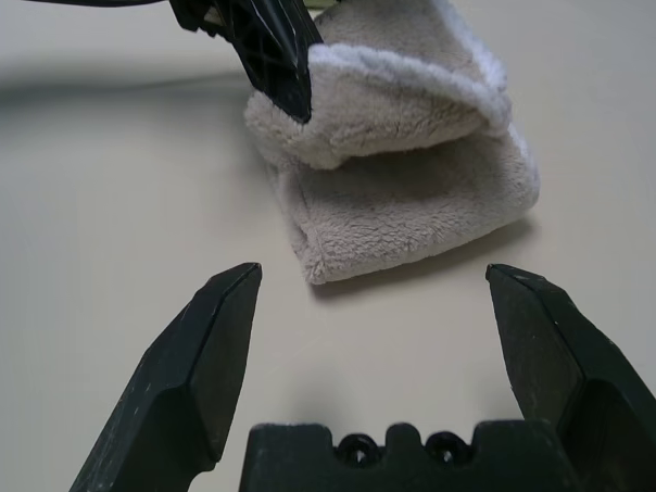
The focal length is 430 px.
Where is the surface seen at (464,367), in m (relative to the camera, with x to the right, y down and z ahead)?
(0.059, 0.052, 0.183)

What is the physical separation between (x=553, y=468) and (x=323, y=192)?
0.164m

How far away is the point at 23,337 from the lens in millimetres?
177

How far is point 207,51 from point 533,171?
0.893 feet

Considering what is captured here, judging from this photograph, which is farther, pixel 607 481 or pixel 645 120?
pixel 645 120

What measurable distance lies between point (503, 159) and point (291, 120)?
10.8 centimetres

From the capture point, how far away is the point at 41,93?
29.1 cm

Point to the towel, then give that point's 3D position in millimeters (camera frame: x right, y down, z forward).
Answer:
[410, 158], at (41, -44, 214)

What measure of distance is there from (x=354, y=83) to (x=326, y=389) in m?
0.123

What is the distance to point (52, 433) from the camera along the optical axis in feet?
0.505

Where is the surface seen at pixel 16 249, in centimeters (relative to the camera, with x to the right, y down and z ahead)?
(-15.2, 0.2, 20.5)

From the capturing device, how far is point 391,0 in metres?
0.215

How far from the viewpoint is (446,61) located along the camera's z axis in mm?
200

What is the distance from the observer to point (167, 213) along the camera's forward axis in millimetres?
228

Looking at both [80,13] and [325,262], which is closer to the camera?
[325,262]

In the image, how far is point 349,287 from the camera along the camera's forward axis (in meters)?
0.205

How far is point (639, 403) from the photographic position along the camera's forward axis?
0.229 ft
